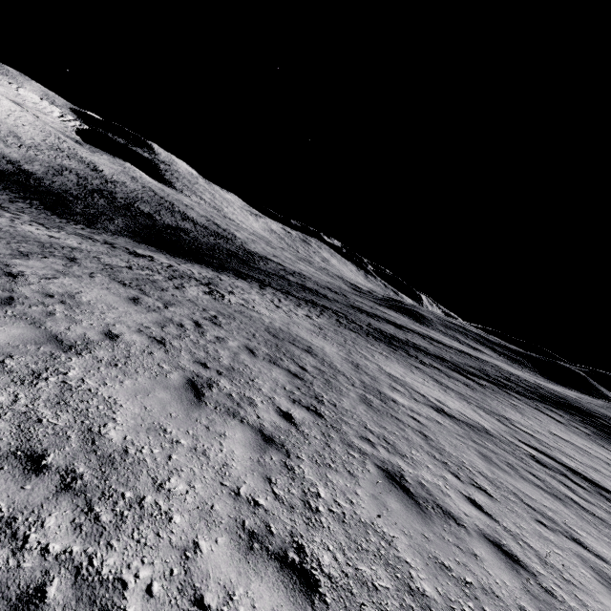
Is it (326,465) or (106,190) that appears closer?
(326,465)

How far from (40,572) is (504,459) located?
12.2m

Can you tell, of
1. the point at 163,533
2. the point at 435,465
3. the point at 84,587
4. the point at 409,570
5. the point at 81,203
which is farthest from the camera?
the point at 81,203

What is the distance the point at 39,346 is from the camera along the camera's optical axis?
5.01m

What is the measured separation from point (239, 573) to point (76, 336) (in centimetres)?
524

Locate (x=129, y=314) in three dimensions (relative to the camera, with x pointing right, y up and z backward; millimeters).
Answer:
(-4869, -251, -8445)

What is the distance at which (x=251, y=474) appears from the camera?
4141 mm

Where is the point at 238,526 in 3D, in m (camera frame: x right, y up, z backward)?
(-0.71, -2.35, -3.24)

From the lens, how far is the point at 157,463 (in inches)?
142

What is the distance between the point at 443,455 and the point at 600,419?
32.3m

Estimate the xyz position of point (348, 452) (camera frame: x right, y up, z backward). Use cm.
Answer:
(84, -285, -590)

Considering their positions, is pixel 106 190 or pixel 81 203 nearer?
pixel 81 203

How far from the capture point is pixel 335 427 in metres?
6.81

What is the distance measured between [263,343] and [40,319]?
268 inches

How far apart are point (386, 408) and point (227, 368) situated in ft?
17.9

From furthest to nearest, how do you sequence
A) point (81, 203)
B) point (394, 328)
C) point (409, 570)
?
point (81, 203) → point (394, 328) → point (409, 570)

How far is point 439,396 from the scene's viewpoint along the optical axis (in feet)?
53.2

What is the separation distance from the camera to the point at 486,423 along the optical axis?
14.7 metres

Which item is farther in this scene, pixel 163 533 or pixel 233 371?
pixel 233 371

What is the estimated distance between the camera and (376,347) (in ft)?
82.0

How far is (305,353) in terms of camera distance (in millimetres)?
12875

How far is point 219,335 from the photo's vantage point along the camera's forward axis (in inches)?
398

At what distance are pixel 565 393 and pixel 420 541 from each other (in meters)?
44.9
